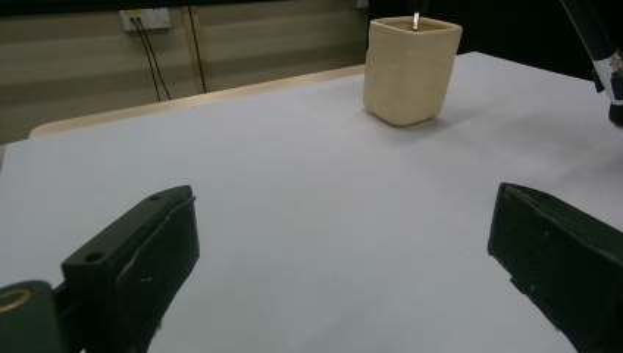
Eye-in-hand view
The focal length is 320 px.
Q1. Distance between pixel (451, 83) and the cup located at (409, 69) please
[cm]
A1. about 22.5 cm

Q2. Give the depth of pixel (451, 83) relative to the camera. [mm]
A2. about 520 mm

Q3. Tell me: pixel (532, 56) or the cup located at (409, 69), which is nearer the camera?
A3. the cup located at (409, 69)

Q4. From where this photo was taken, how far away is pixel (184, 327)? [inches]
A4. about 7.1 in

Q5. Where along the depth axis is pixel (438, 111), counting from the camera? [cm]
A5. about 39.4 cm

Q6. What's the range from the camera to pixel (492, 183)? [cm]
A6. about 29.6 cm

